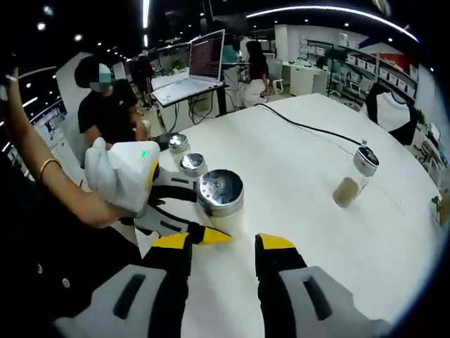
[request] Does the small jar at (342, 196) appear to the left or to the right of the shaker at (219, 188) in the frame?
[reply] right
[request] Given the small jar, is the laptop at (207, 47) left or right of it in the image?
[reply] left
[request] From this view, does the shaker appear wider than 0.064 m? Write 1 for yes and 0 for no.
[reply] 0
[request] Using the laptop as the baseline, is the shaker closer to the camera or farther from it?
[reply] closer
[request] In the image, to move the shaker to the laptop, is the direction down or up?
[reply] up
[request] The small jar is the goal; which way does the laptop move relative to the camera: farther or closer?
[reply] closer
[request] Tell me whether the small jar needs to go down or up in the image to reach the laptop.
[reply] up
